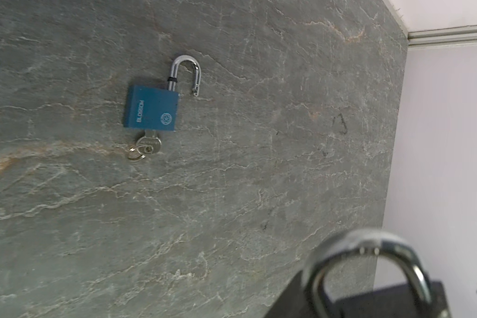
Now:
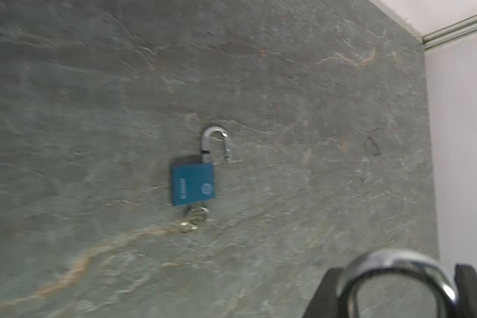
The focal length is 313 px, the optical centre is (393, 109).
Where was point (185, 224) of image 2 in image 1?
[133, 150]
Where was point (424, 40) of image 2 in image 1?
[410, 36]
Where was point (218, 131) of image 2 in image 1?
[191, 61]
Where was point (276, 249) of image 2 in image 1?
[225, 202]
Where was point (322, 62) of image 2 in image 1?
[311, 25]
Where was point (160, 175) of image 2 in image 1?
[116, 90]
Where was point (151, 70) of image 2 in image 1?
out of view
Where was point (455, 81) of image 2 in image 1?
[431, 84]
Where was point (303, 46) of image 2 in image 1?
[296, 2]
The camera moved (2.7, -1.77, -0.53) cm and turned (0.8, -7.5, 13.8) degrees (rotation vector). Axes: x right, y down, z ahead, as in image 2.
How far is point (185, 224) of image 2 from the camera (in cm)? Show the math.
Match in image 1: (133, 150)
Lens distortion: small, but non-square pixels can throw off triangulation
Estimated depth ~ 30.5 cm
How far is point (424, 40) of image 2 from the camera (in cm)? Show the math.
Match in image 1: (410, 36)
Lens distortion: small, but non-square pixels can throw off triangulation
Estimated depth ~ 88.2 cm
